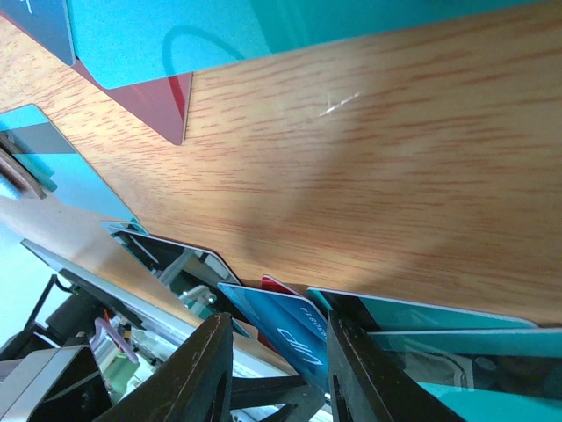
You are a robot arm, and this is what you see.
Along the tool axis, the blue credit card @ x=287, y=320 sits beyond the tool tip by 0.6 inches.
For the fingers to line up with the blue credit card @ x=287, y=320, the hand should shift 0.1 inches to the right.
